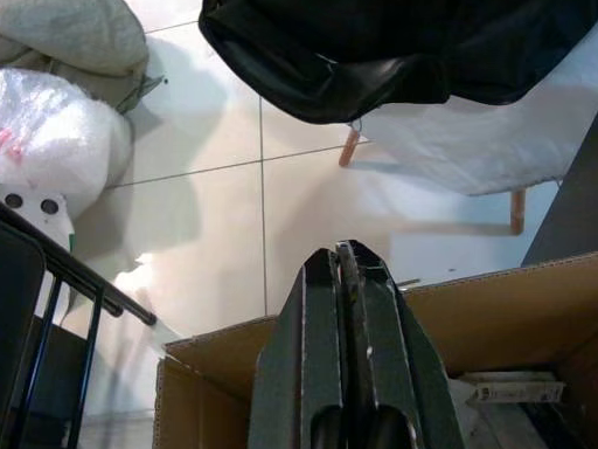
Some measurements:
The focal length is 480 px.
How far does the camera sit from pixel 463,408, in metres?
0.627 m.
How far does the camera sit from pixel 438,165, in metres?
0.663 m.
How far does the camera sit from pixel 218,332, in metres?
0.401 m.
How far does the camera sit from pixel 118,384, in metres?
0.867 m.
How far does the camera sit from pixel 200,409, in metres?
0.468 m.
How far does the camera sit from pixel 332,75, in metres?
0.521 m.
